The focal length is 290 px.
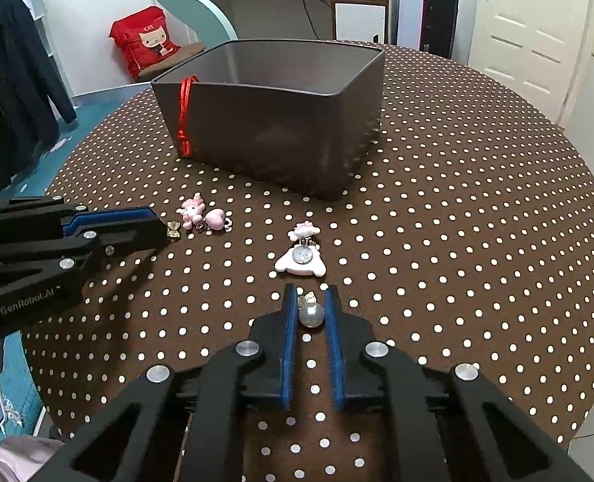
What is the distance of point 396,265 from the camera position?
142 mm

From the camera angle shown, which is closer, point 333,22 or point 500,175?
point 500,175

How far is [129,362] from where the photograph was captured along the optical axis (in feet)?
0.40

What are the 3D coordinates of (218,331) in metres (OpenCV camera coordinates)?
(-0.037, 0.043, 0.129)

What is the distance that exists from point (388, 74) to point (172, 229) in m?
0.28

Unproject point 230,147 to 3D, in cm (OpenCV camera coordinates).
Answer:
(-4.3, -6.0, 17.8)

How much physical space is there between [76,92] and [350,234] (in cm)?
182.4

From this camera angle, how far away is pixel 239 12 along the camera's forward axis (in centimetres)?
180.8

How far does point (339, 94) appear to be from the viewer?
4.69 inches

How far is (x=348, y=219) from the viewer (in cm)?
16.3

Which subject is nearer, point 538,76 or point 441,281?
point 441,281

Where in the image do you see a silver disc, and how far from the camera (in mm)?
[301, 261], 140 mm

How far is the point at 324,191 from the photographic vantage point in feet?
0.55

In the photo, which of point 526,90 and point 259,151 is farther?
point 526,90

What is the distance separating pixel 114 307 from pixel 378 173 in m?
0.18

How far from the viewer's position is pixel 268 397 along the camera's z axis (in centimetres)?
6.6

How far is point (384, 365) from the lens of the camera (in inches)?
2.81

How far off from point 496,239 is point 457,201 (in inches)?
1.40
